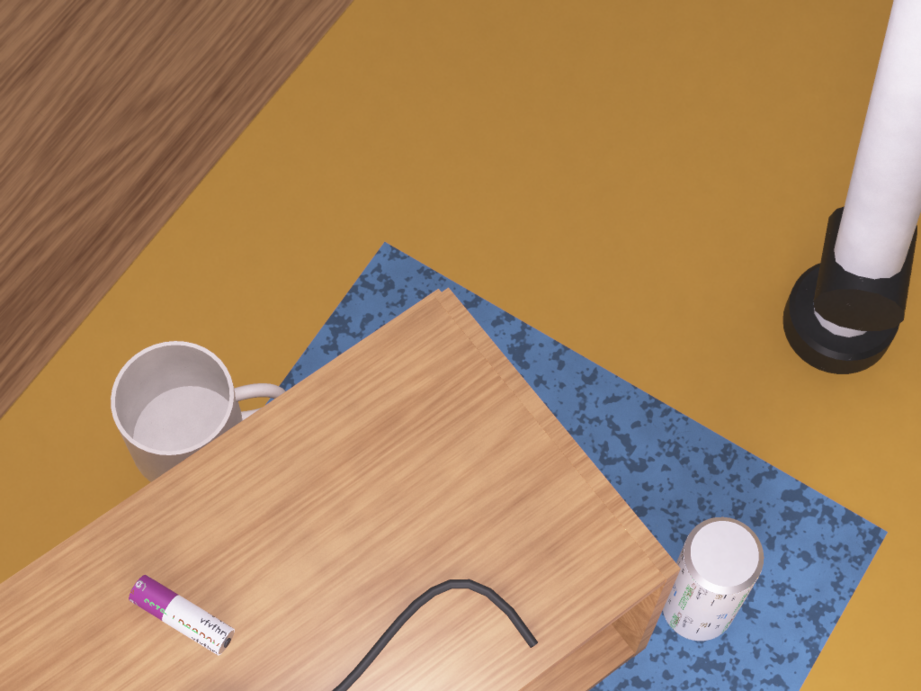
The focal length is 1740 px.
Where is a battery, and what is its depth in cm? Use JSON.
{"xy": [182, 614], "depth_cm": 103.6}
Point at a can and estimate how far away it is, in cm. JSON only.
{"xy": [713, 578], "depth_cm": 113.9}
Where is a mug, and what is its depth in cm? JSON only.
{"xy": [176, 404], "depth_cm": 132.4}
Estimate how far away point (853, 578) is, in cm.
127.8
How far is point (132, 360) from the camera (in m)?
1.252
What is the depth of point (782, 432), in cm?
132.4
